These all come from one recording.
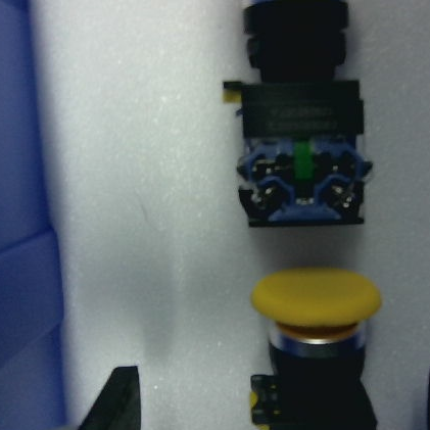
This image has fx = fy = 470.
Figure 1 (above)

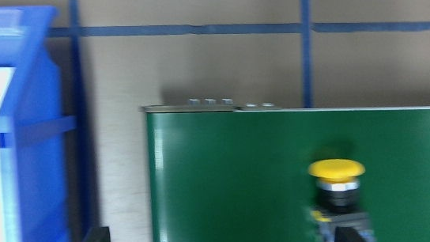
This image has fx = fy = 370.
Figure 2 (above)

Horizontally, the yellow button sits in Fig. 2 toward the right.
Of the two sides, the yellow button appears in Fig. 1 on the right.
